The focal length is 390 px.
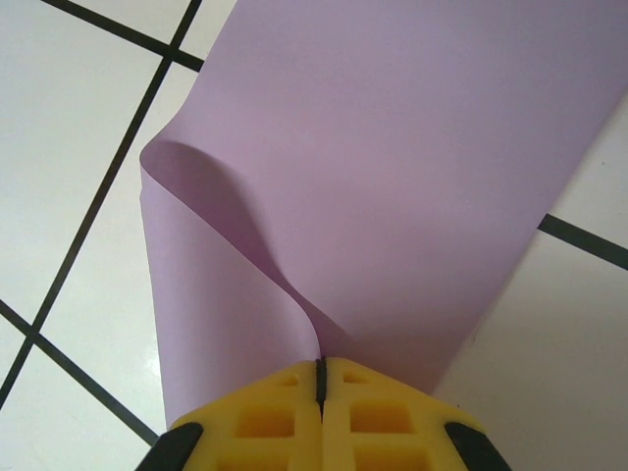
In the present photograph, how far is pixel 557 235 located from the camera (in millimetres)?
84

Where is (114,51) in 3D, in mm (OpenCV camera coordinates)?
(-65, -61, 124)

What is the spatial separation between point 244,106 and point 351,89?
0.100 ft

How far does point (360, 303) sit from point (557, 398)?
46 mm

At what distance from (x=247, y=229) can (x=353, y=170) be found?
1.27 inches

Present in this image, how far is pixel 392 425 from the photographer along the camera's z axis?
0.072 m

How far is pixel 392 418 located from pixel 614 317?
5.2 centimetres

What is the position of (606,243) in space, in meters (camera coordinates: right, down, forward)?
(0.062, 0.001, 0.081)

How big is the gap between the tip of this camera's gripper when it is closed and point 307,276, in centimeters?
2.6

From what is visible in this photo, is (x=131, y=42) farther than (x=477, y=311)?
Yes

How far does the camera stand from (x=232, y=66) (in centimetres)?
11.1

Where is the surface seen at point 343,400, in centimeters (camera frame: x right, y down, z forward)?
(0.6, 2.9, 7.1)

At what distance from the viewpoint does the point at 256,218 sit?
104 millimetres

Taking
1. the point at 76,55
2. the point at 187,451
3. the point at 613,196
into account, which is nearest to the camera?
the point at 187,451

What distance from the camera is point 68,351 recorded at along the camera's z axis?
0.120 m

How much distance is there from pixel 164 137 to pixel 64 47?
5.6 centimetres

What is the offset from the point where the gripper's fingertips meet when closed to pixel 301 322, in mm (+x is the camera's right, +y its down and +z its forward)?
(-5, -13, 6)

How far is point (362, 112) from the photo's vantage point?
99 millimetres

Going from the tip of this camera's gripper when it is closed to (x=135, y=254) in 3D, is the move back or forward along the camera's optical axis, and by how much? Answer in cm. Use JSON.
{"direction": "forward", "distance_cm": 2.2}

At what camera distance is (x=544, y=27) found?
8.8 cm

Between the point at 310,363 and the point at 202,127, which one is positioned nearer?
the point at 310,363

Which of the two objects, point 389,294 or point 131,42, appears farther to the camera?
point 131,42

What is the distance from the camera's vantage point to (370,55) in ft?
0.326

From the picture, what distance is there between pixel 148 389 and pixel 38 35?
0.127m

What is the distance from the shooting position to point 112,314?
4.57 inches

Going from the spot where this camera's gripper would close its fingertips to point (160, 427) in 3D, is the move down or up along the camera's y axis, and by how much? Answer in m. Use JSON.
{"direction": "down", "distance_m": 0.019}

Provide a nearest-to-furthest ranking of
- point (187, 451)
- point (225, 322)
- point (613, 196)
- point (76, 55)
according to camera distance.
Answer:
point (187, 451), point (613, 196), point (225, 322), point (76, 55)
